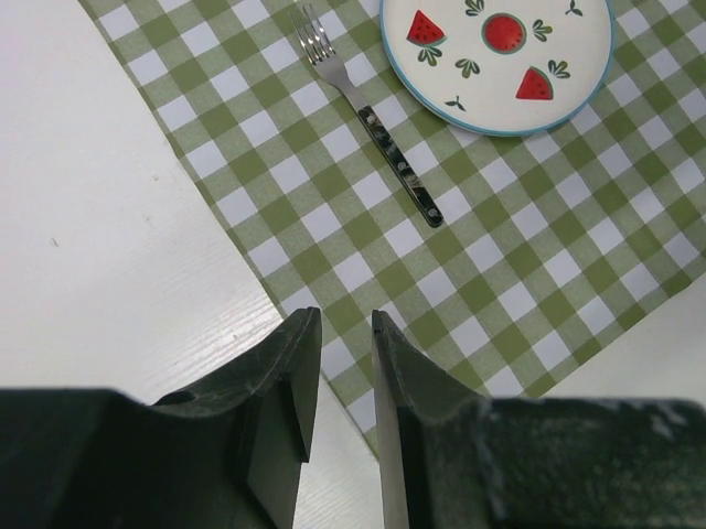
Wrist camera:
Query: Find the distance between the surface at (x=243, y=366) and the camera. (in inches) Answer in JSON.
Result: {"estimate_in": 3.6}
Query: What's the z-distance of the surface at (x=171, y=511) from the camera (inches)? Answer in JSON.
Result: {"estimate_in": 1.8}
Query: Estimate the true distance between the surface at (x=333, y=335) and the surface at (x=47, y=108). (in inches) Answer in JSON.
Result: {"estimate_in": 11.7}
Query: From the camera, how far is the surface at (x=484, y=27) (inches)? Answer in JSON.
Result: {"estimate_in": 14.9}
